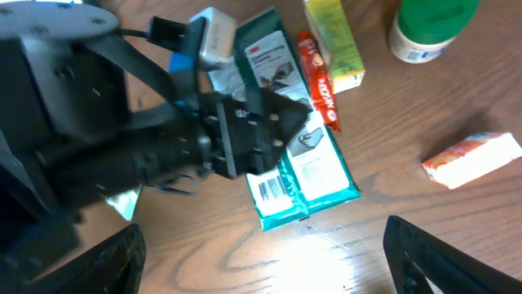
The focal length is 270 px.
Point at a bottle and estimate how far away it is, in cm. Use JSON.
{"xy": [430, 20], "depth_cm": 25.2}
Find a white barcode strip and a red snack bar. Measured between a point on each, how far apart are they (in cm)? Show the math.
White barcode strip: at (272, 190), depth ≈ 36.7 cm
Red snack bar: at (312, 64), depth ≈ 35.9 cm
Difference across the image ≈ 18.1 cm
Depth difference = 36.7 - 35.9 = 0.8 cm
Distance = √(difference across the image² + depth difference²) = √(18.1² + 0.8²) = 18.1 cm
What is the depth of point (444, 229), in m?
0.314
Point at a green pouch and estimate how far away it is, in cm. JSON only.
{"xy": [307, 184], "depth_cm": 35.4}
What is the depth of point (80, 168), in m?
0.151
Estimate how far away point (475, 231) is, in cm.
30.4
